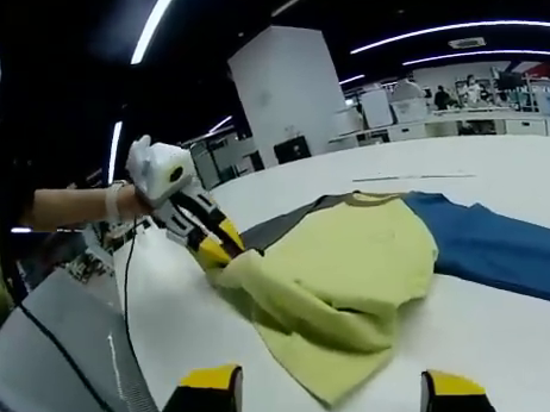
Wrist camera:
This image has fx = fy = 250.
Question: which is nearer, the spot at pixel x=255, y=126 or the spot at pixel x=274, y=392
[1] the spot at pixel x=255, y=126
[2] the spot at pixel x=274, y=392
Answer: 2

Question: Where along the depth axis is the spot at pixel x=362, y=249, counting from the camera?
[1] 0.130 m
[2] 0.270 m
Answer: 2

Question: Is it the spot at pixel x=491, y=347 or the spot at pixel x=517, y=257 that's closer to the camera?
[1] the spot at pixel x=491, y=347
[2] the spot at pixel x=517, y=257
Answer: 1

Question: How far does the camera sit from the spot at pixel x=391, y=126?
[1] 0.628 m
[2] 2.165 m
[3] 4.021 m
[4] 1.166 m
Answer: 2

